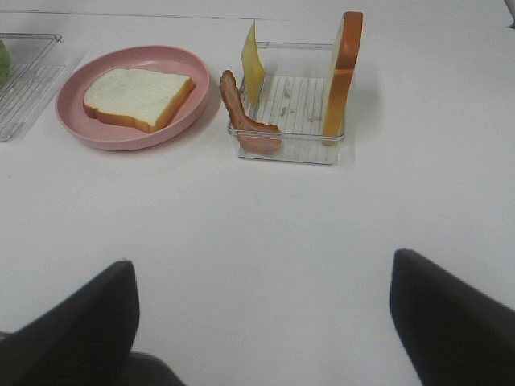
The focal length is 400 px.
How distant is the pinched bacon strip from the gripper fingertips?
about 35.4 cm
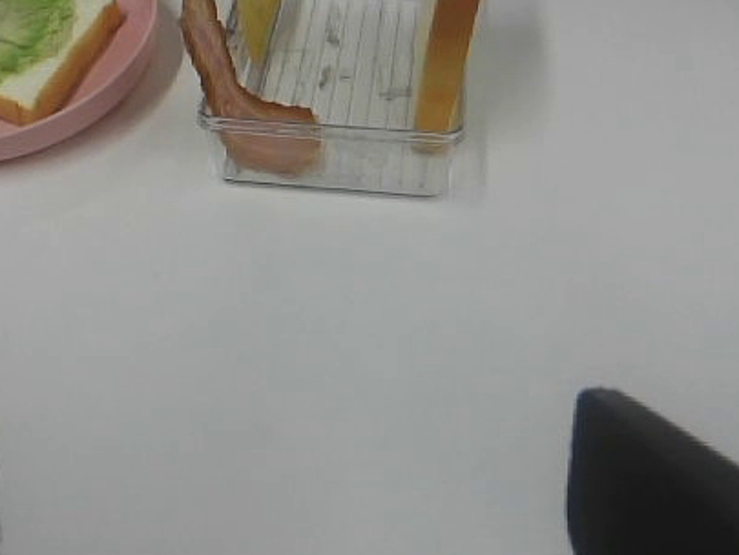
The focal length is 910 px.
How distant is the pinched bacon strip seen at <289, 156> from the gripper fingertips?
about 35.2 cm
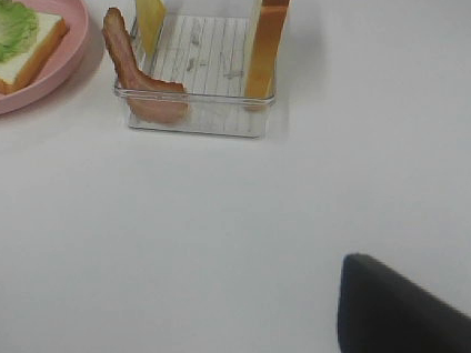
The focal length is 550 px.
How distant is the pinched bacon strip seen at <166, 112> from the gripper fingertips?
about 35.2 cm
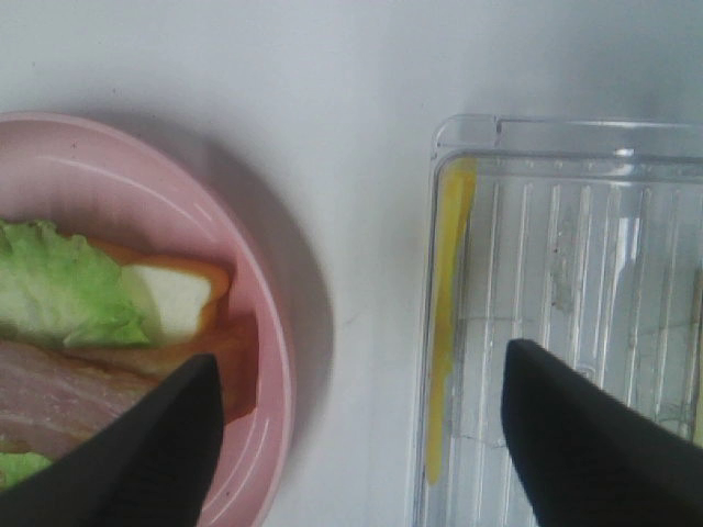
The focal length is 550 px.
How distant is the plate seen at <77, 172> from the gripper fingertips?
about 17.3 cm
